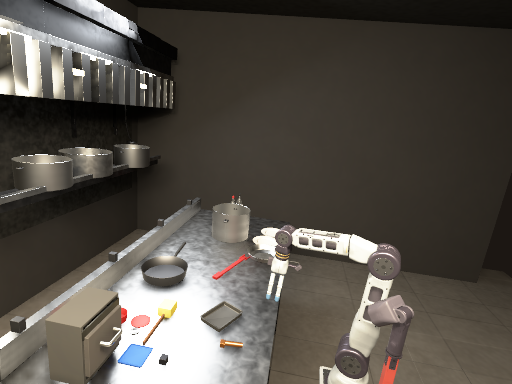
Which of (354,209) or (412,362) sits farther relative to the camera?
(354,209)

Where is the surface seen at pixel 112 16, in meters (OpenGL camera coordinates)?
(-1.183, 1.446, -2.476)

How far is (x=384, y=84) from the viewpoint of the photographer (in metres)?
3.700

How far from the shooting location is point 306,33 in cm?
370.5

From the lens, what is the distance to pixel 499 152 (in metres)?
3.674

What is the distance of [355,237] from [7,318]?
306.9 cm

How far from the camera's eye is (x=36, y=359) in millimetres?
1201

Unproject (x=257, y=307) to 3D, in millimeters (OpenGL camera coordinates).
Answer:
(8, -641, -1667)

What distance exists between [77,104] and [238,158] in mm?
1989

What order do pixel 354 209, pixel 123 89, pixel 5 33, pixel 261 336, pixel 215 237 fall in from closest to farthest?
pixel 261 336
pixel 5 33
pixel 215 237
pixel 123 89
pixel 354 209

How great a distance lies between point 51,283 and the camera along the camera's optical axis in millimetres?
3115

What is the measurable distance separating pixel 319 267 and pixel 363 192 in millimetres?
1174

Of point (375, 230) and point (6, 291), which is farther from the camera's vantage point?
point (375, 230)

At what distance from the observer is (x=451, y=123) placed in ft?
12.085

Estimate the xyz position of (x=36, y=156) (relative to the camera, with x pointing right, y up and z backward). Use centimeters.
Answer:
(-167.5, 27.1, -229.2)

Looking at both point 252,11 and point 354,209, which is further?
point 354,209

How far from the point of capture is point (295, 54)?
377.9 cm

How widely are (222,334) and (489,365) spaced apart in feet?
8.645

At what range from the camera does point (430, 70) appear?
141.25 inches

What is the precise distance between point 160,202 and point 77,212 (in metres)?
1.317

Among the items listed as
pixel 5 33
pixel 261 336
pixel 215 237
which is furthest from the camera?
pixel 215 237

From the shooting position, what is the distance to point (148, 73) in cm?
316.1

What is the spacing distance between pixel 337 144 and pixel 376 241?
1459 millimetres
